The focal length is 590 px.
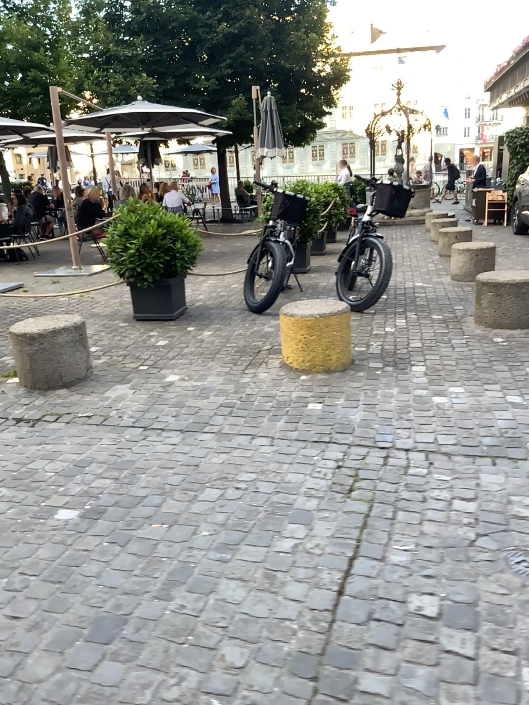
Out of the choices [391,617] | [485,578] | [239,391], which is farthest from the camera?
[239,391]

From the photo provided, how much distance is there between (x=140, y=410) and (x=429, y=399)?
1.73m

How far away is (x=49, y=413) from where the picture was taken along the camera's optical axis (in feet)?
11.8

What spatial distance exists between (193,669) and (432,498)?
4.03ft

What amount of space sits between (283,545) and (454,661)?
0.72m

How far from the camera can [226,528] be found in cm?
227

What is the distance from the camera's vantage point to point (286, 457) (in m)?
2.86

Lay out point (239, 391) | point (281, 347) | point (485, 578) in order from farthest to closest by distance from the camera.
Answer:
point (281, 347) → point (239, 391) → point (485, 578)

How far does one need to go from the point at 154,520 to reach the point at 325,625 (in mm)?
874

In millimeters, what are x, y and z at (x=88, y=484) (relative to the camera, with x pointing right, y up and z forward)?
(-792, -633, 2660)

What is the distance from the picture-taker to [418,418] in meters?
3.24

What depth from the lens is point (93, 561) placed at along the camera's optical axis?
209cm

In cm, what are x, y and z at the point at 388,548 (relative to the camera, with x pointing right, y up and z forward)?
(45, -72, 209)

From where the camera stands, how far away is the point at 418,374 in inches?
153

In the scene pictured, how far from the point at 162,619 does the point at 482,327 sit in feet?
12.4

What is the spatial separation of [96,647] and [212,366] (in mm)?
2690

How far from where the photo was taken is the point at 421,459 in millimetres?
2766

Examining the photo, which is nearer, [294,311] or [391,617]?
[391,617]

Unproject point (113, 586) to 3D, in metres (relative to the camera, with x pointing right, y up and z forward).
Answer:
(-0.50, -0.80, 1.95)

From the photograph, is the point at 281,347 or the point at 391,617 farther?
the point at 281,347

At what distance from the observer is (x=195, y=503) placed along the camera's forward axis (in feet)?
8.08

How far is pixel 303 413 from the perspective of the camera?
3.39 meters
